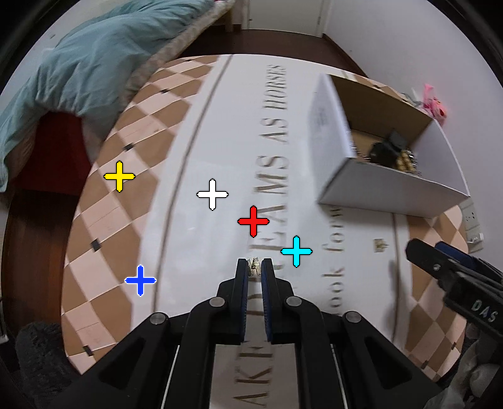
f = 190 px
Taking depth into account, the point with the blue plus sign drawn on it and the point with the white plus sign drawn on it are 100 millimetres apart.
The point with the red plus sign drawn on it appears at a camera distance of 162 millimetres.
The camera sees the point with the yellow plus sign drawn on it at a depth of 175 millimetres.
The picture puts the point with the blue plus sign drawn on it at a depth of 140 millimetres.
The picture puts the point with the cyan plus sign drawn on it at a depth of 154 millimetres.
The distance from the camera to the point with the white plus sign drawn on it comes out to 170 millimetres.
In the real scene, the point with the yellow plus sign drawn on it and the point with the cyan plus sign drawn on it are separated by 199 millimetres, point to point.
